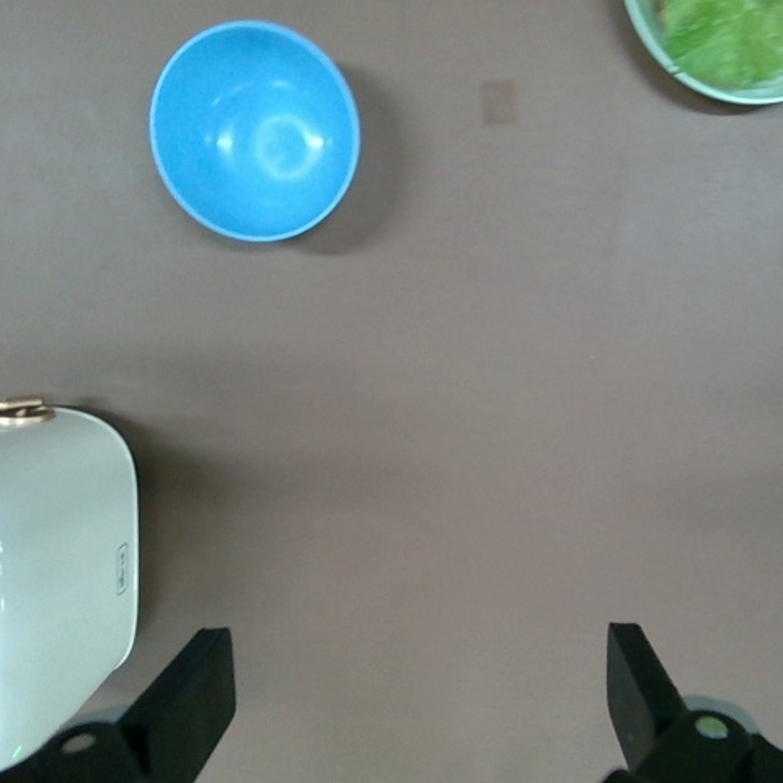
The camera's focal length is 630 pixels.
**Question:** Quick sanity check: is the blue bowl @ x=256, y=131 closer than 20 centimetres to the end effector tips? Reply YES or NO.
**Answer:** NO

